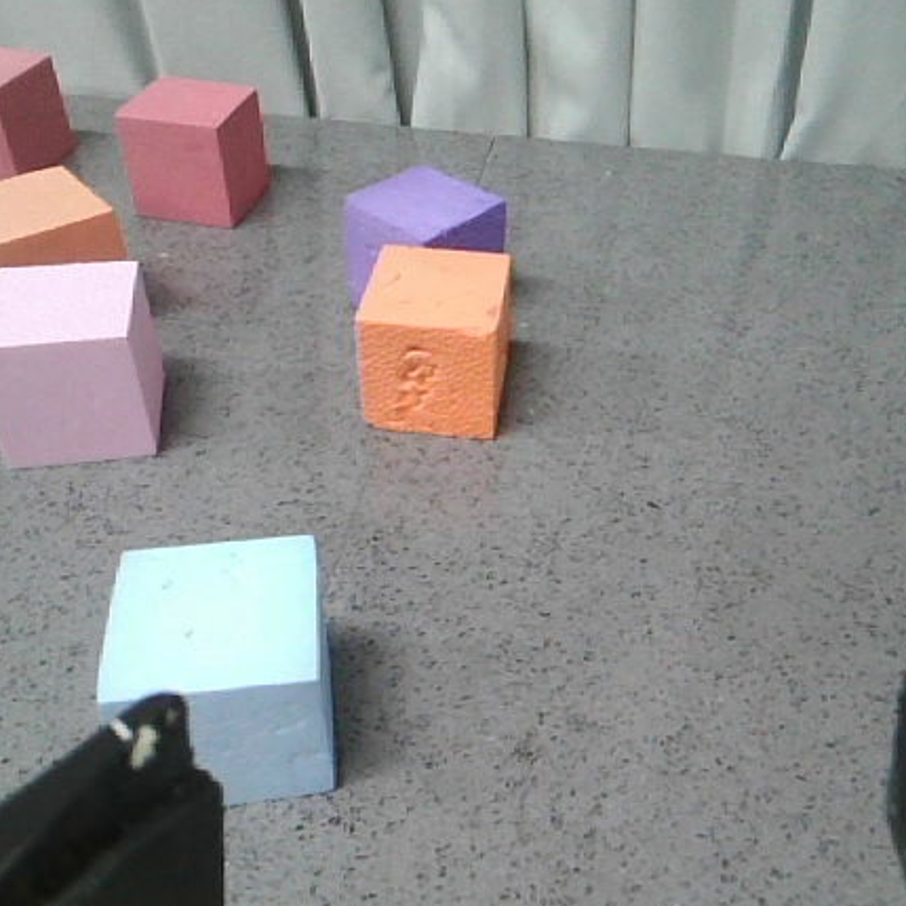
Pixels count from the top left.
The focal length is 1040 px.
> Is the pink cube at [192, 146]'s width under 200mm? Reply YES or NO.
YES
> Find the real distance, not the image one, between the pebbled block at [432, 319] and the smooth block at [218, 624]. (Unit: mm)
About 173mm
